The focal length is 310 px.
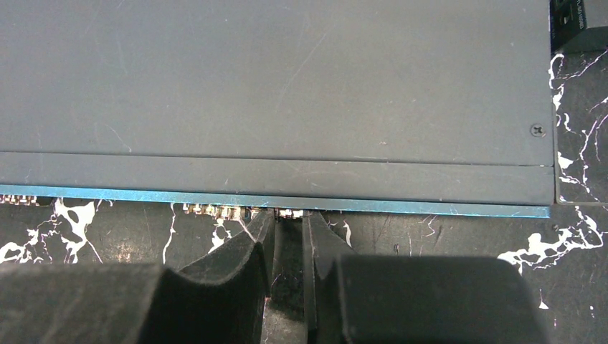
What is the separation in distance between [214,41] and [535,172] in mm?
148

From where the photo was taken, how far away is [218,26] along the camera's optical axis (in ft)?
0.472

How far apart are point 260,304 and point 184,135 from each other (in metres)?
0.087

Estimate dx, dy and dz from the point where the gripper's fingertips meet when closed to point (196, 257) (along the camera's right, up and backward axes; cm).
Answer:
(-5.4, -3.0, -2.9)

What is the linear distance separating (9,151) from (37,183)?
2.3 cm

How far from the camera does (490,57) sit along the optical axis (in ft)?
0.424

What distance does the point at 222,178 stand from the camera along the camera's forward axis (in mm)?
137

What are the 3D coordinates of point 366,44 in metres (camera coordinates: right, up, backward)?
(0.027, 0.057, -0.135)

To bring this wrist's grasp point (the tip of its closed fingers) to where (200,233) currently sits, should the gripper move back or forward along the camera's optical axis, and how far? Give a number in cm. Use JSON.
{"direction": "forward", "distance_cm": 3.0}

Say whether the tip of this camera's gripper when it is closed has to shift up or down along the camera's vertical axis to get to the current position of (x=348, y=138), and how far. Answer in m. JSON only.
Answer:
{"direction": "up", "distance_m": 0.033}

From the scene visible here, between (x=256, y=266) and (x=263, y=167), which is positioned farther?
(x=263, y=167)

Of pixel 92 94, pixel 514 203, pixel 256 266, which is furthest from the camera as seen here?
pixel 92 94

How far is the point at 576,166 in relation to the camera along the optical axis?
0.161 meters

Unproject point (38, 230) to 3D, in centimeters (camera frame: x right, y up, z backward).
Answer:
(-16.5, -3.4, -19.0)

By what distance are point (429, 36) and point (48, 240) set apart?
0.240 metres

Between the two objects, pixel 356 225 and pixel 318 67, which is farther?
pixel 356 225

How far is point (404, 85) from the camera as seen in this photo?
0.431ft

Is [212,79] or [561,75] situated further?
[561,75]

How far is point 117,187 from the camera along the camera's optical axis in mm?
142

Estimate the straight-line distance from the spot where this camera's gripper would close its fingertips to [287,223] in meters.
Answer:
0.026

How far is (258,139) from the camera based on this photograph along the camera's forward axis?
137 mm

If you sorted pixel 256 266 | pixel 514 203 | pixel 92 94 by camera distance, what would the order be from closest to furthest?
pixel 256 266 → pixel 514 203 → pixel 92 94

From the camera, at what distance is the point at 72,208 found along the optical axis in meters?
0.189

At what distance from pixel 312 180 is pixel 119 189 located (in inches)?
3.50

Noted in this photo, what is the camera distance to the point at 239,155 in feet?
0.449

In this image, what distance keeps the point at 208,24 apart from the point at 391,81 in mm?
89

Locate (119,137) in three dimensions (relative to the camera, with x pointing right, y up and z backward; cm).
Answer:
(-8.7, 1.7, -14.4)
